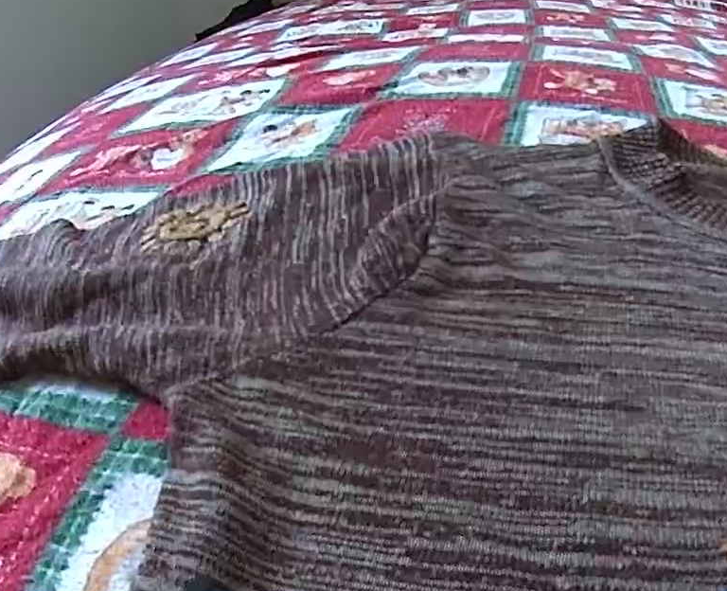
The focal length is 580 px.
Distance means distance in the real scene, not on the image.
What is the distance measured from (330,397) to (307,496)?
33mm

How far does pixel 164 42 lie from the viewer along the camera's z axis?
185.5 cm

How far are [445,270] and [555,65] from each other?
30.0 centimetres

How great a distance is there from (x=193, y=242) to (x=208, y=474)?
0.449 ft

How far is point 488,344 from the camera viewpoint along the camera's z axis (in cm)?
16.8

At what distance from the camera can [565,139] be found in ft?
0.993

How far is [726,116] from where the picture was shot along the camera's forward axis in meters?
0.336

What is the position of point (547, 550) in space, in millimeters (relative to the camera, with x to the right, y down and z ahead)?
(38, 53, 109)

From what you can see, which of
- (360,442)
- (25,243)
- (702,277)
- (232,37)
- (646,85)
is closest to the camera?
(360,442)

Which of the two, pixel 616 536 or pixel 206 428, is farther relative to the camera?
pixel 206 428

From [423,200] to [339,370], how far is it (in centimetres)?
9.0

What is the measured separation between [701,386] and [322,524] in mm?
110

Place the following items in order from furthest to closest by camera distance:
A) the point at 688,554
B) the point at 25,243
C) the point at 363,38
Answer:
the point at 363,38, the point at 25,243, the point at 688,554

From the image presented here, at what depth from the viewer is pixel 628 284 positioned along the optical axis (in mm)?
185

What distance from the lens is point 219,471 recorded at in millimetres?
137

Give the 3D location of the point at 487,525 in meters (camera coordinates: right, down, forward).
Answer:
(0.026, 0.050, 0.117)

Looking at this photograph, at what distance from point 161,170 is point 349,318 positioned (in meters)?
0.243

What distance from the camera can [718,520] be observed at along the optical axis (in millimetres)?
106

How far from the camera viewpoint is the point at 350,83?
1.436 ft

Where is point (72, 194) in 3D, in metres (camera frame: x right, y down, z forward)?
(-0.207, -0.080, 0.373)

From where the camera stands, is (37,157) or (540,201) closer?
(540,201)

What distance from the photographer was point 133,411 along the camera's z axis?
0.579 ft

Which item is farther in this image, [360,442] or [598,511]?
[360,442]
